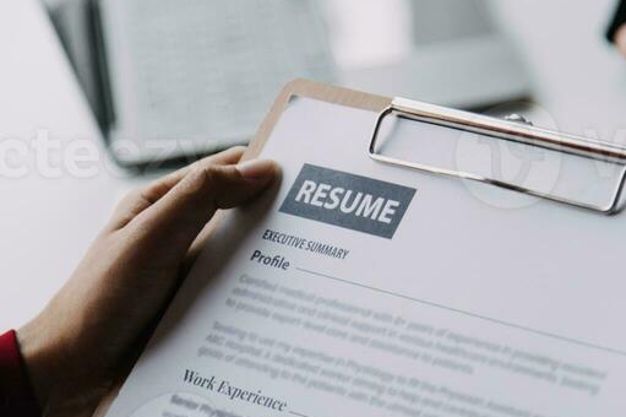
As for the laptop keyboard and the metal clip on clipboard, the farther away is the laptop keyboard.
